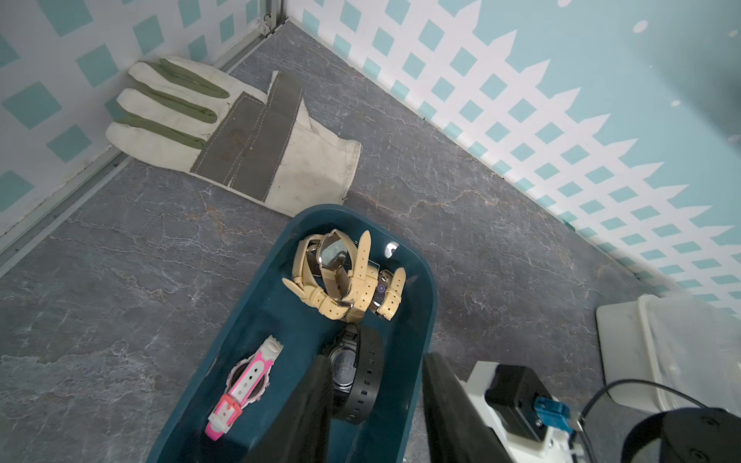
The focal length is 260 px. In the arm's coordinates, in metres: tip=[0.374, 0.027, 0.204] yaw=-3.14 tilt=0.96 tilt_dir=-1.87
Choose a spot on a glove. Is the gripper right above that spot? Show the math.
Glove: at (202, 126)
Where the gripper would land: (299, 357)
Offset right in the image: about -0.134 m
Offset up in the image: about 0.219 m
Image right, in the arm's axes = (cos(yaw), sin(yaw)) = (cos(-3.14), sin(-3.14)) = (-1.000, -0.002)
Image up, in the arm's axes = (-sin(yaw), cos(yaw)) = (0.002, -1.000)
Move = offset right * image right + offset up * image up = -0.134 * (-1.000, -0.002) + 0.219 * (0.002, -1.000) = (0.134, -0.219) m
Target = tip + move = (0.374, 0.027) + (0.134, -0.219) = (0.508, -0.192) m
Distance to move = sqrt(0.134^2 + (-0.219)^2) = 0.257 m
Lined up (within 0.02 m)? 0.257 >= 0.02, so no
